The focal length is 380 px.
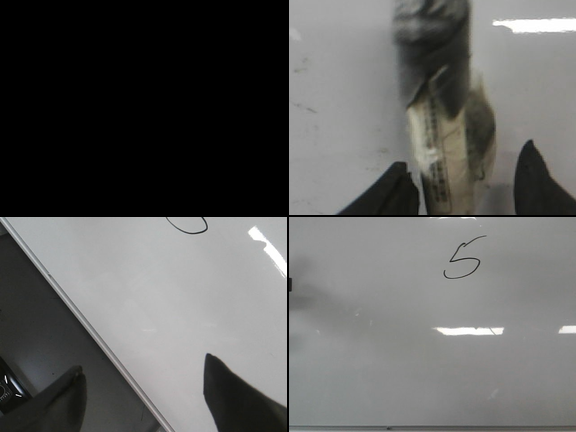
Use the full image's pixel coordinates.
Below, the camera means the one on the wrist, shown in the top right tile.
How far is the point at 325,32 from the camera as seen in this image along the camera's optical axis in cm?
13.6

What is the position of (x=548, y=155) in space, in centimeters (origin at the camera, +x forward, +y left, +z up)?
(13.6, -4.2, -1.7)

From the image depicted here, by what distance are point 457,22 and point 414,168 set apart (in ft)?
0.202

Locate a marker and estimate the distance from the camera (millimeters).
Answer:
(448, 165), 106 millimeters

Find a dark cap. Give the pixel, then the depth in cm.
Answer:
(429, 19), 10.0 cm

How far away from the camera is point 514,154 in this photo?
5.39 inches

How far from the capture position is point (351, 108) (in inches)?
5.49

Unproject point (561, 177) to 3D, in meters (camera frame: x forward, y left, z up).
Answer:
(0.137, -0.048, -0.026)

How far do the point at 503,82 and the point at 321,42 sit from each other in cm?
6.5

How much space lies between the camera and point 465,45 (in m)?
0.105

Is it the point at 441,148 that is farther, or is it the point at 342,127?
the point at 342,127

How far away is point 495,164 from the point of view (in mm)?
138

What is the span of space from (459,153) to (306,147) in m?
0.065

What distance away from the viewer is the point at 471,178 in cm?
10.9

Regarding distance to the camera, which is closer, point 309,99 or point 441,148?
point 441,148

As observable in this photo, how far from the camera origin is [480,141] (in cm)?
11.1

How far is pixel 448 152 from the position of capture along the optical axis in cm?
10.5

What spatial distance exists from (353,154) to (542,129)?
0.227 feet
